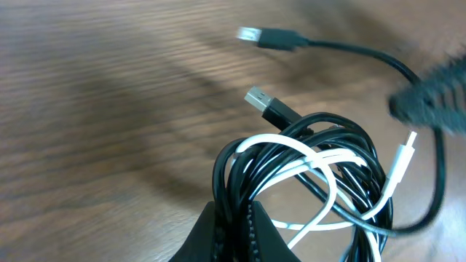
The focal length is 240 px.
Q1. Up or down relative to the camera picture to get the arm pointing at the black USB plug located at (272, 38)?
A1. Up

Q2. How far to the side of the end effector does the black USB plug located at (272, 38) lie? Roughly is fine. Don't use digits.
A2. Right five centimetres

